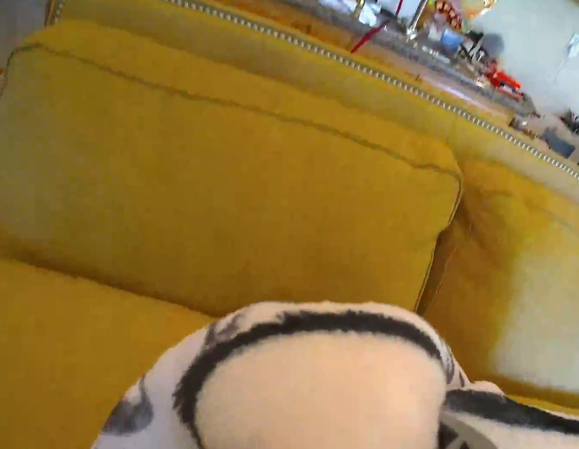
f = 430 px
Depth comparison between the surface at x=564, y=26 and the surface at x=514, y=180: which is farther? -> the surface at x=564, y=26
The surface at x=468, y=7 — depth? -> 187.9 centimetres
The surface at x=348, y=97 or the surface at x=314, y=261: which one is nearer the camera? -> the surface at x=314, y=261
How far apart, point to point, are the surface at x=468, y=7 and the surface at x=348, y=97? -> 157.9 centimetres
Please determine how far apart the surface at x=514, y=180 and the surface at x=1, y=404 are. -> 74.5 centimetres
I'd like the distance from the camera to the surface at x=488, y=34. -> 184.9 centimetres
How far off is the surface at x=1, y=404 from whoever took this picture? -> 37.8 centimetres
